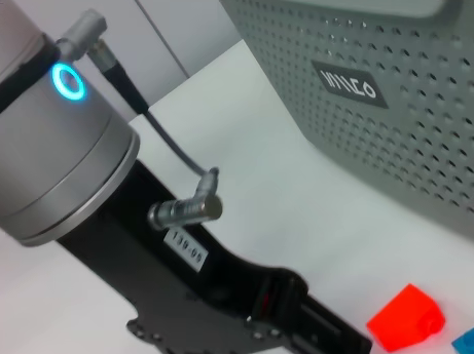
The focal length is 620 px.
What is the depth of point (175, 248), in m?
0.245
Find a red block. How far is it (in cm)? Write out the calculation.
Position in the image: (407, 317)
Edge pixels: (382, 346), (433, 299)
Size in pixels = √((433 − 382)² + (346 − 299)²) = 69 px
Physical size ≈ 3.3 cm
Distance = focal length × physical size / size in pixels = 620 × 3.3 / 69 = 29.7 cm
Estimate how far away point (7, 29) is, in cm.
20.8
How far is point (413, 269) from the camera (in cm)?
33.4
